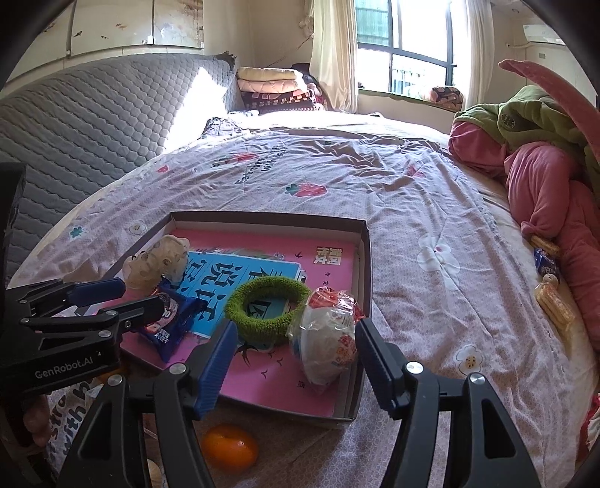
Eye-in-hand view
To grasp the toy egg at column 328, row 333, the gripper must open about 4.7 cm.
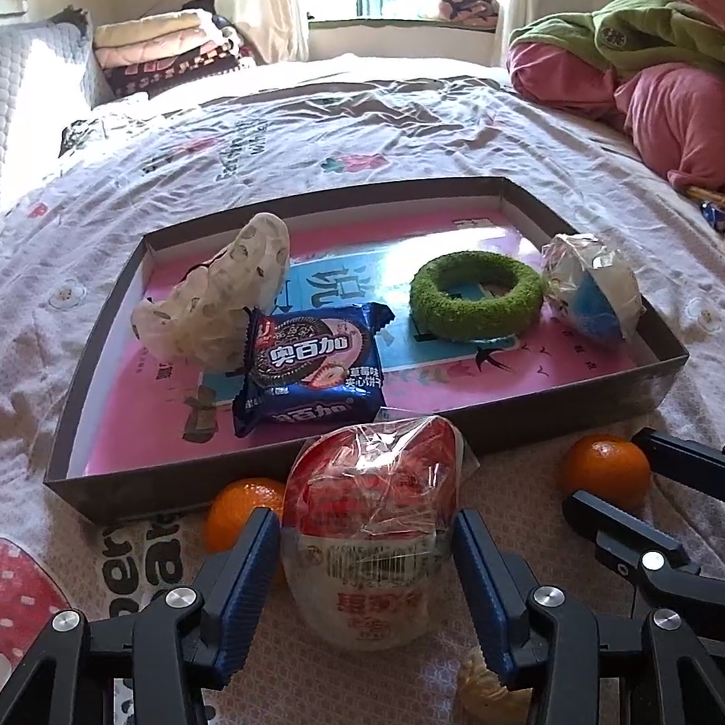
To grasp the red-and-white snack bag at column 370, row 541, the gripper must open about 4.7 cm.
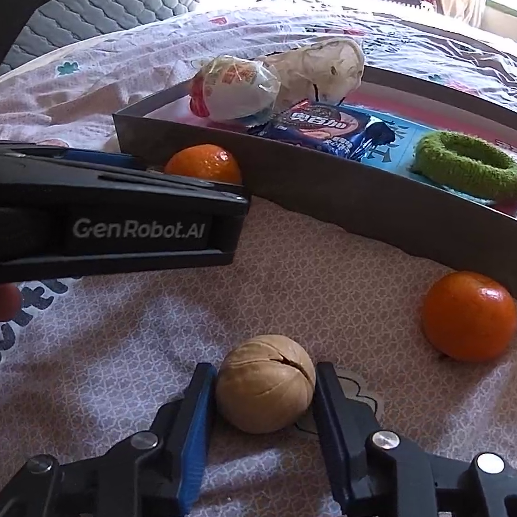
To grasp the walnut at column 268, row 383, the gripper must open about 3.0 cm.
